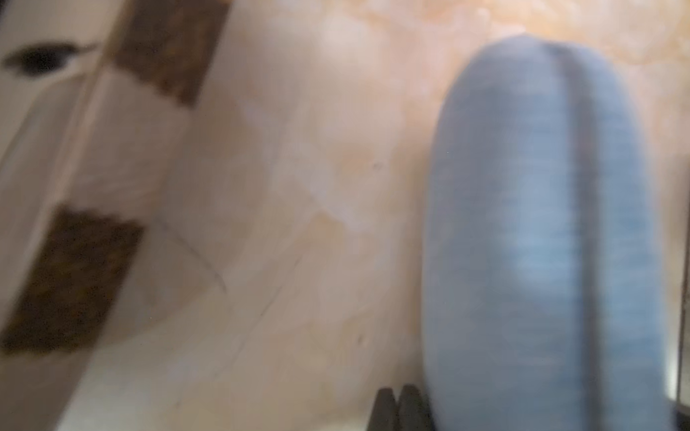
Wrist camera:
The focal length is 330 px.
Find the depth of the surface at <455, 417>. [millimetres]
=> 67 mm
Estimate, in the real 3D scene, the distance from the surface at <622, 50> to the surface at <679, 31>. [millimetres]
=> 40 mm
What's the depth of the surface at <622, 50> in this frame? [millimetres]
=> 124 mm
